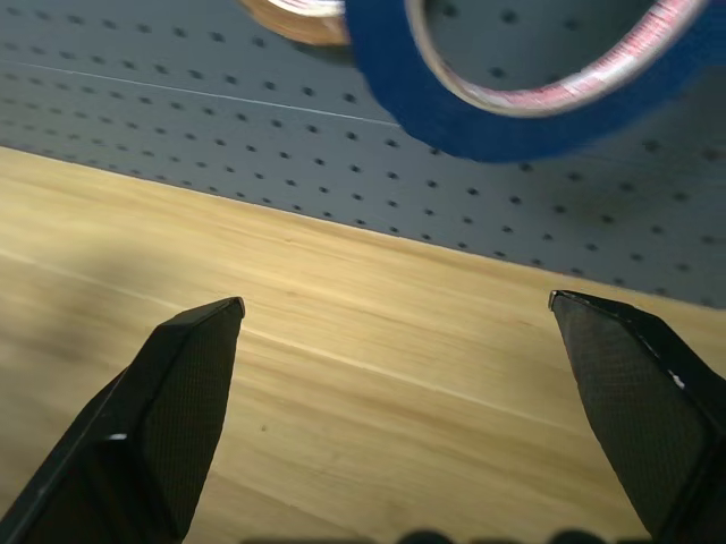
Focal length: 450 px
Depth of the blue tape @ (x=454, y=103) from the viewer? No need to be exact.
15cm
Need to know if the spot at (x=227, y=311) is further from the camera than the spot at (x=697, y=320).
No
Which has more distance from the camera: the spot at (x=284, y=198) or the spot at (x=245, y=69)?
The spot at (x=284, y=198)
